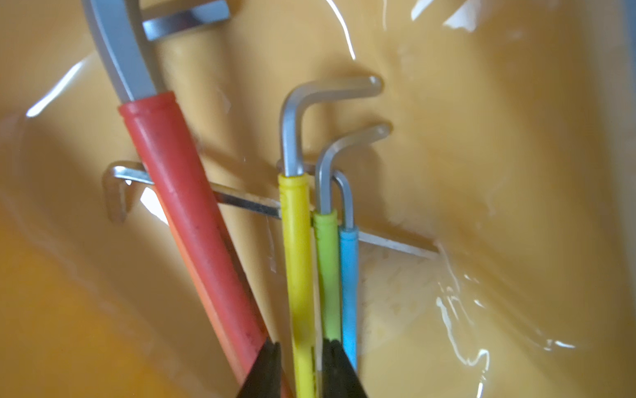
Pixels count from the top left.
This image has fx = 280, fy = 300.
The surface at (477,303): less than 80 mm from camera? no
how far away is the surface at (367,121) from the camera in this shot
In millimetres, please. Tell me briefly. It's 99 mm away.
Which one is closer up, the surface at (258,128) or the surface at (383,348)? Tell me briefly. Looks like the surface at (258,128).
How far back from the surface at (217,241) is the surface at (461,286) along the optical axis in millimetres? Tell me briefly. I'd say 44 mm.
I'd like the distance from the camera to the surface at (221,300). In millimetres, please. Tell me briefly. I'd say 90 mm.
